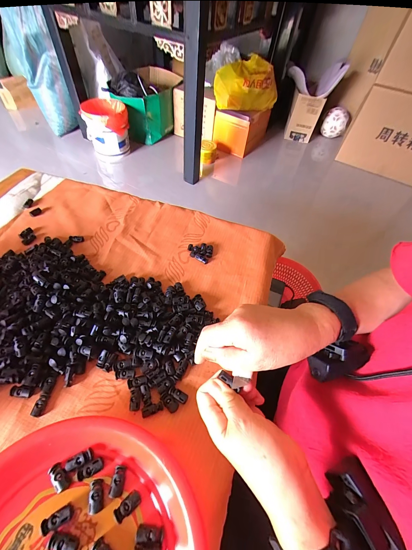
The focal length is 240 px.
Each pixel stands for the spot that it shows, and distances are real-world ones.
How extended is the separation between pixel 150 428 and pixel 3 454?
152mm

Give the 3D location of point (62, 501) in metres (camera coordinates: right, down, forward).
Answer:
(-0.150, 0.237, 0.250)

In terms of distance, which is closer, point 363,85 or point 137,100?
point 137,100

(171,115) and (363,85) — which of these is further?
(363,85)

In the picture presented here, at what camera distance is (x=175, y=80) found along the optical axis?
1580 mm

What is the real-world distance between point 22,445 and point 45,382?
77 millimetres

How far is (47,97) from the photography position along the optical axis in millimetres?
1515

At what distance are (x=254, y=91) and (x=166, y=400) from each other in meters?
1.729

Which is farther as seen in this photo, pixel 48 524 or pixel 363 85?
pixel 363 85

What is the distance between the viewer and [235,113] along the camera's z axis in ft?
5.014

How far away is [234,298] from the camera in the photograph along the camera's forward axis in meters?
0.433

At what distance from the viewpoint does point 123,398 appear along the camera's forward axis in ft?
1.070

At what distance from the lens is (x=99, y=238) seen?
50.1cm

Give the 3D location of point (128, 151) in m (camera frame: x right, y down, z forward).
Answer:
(-0.504, -0.804, 1.551)

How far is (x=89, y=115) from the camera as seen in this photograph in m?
1.313

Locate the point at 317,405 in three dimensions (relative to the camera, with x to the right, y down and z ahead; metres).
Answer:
(0.147, 0.172, 0.315)

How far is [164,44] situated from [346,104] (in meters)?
1.774

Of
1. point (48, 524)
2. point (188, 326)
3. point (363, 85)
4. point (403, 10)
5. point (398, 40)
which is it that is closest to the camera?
point (48, 524)

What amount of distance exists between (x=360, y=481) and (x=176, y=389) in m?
0.219

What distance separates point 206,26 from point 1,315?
116.8cm

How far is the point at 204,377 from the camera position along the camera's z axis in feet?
1.136

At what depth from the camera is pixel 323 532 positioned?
0.187 metres

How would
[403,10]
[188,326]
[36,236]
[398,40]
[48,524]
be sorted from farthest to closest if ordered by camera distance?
1. [403,10]
2. [398,40]
3. [36,236]
4. [188,326]
5. [48,524]
